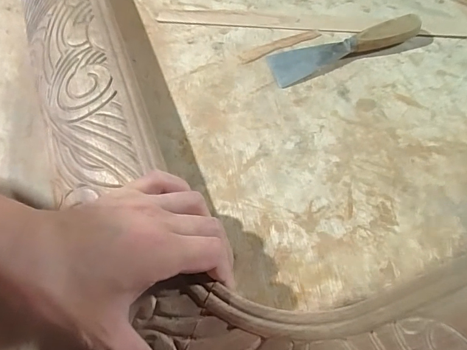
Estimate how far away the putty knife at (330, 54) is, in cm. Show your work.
Edge pixels: (271, 73), (421, 23)
Actual size parallel to the image plane ≈ 16.7 cm
Apparent size = sqrt((421 - 271)^2 + (73 - 23)^2) = 158 px
Focal length ≈ 370 px
Depth = focal length * actual size / apparent size = 370 * 16.7 / 158 = 39.1 cm
